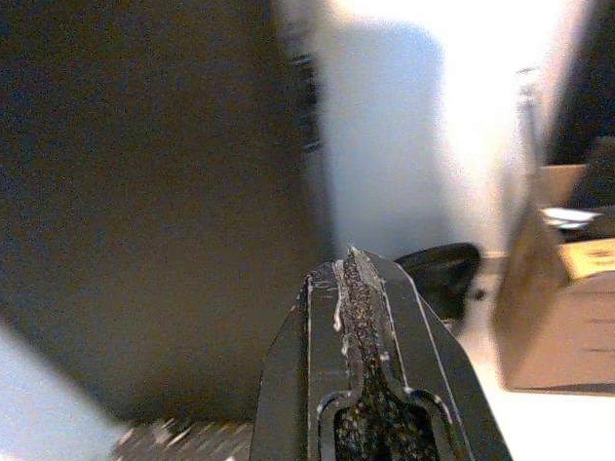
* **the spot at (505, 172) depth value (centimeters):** 82.4
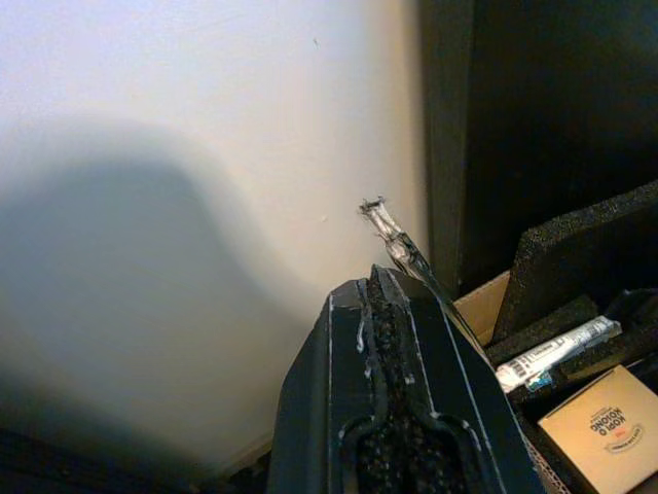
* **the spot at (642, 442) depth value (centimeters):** 34.8
